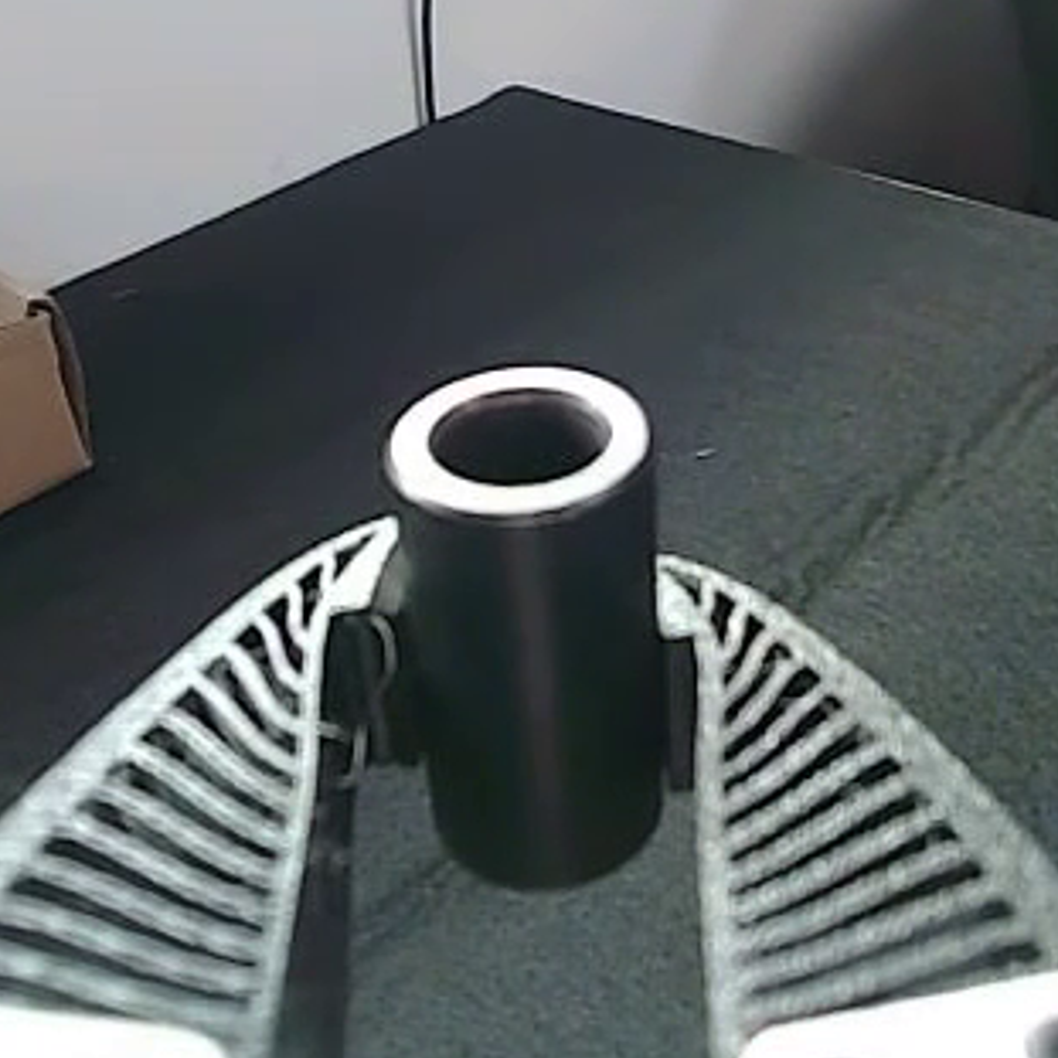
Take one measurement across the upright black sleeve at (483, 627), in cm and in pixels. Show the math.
Physical size ≈ 2.2 cm
Edges: (372, 627), (658, 627)
Size in pixels = 658 - 372 = 286 px
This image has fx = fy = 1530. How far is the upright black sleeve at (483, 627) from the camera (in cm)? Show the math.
Depth = focal length × physical size / size in pixels = 1530 × 2.2 / 286 = 11.8 cm
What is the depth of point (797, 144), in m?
0.827
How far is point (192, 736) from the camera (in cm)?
10.1
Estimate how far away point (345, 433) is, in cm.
44.8
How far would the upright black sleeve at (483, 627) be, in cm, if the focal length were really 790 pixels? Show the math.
Depth = focal length × physical size / size in pixels = 790 × 2.2 / 286 = 6.1 cm
